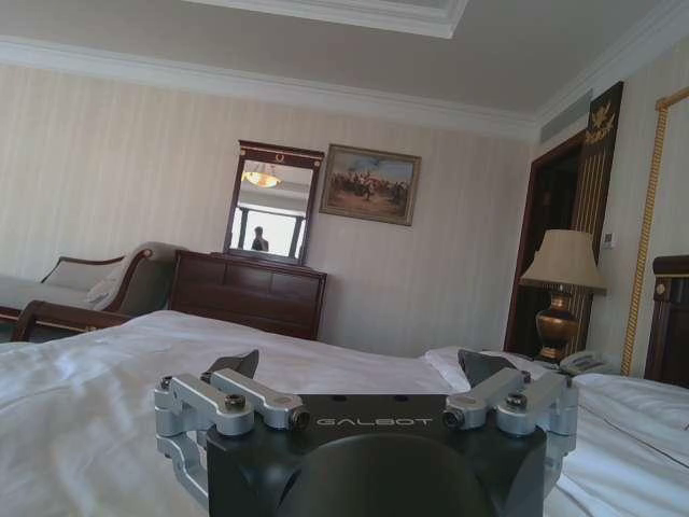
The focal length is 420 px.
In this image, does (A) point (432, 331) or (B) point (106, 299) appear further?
(A) point (432, 331)

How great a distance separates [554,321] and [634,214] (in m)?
0.68

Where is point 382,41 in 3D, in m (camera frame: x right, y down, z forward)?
(0.294, -1.511, 2.866)

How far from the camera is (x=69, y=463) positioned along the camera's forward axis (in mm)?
510

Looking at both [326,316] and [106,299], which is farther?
[326,316]

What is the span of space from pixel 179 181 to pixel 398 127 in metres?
1.98

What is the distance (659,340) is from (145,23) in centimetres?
373.4

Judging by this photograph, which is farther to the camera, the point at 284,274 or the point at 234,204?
the point at 234,204

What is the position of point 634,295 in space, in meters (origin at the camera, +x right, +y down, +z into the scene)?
(1.437, 0.162, 2.036)

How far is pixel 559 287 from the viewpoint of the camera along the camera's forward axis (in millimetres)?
2313

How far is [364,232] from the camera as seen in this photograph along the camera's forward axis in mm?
3635

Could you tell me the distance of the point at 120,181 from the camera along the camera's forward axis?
3698 mm

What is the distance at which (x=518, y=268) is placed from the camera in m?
3.50

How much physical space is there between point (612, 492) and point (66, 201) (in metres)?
4.28

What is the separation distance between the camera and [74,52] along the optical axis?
3.69 metres

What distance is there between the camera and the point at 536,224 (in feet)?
11.32

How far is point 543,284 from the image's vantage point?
90.07 inches

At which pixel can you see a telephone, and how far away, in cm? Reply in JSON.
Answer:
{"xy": [590, 362], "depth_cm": 198.1}
